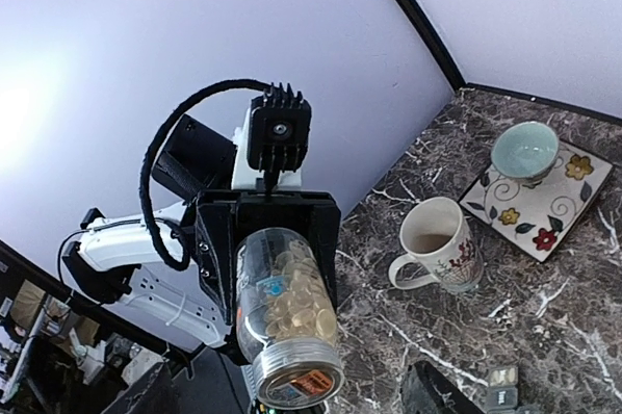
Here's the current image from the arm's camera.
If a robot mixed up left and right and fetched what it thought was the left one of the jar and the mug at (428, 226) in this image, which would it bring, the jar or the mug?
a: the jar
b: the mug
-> b
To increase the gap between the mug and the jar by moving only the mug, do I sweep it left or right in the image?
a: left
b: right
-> b
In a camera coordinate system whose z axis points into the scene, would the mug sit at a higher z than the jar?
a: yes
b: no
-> a
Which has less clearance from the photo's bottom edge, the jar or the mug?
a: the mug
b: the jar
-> b
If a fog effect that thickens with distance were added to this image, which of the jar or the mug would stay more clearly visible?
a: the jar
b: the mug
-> a
